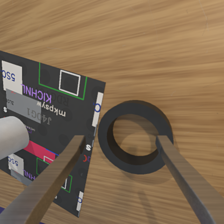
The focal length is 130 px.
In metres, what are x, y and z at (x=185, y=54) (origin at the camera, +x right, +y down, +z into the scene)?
(0.087, -0.068, 0.144)

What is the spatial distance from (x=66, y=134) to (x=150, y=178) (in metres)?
0.170

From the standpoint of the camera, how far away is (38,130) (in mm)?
278

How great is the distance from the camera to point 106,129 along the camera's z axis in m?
0.184

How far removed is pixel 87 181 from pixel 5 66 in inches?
11.07

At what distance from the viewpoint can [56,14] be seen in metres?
0.198

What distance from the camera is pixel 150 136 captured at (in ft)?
0.608

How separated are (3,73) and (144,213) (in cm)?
38.3

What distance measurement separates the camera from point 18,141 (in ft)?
0.903

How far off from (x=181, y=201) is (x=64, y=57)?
0.967ft

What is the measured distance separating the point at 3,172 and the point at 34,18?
1.325 feet

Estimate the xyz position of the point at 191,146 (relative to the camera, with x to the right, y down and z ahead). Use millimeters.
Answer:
(109, 48, 166)

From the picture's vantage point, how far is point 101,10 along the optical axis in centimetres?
17.1

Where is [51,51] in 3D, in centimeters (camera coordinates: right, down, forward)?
(-9.8, -9.9, 21.8)

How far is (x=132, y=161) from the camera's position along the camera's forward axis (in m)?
0.189

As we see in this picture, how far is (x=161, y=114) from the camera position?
15.3 cm

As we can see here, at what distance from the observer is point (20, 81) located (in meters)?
0.262
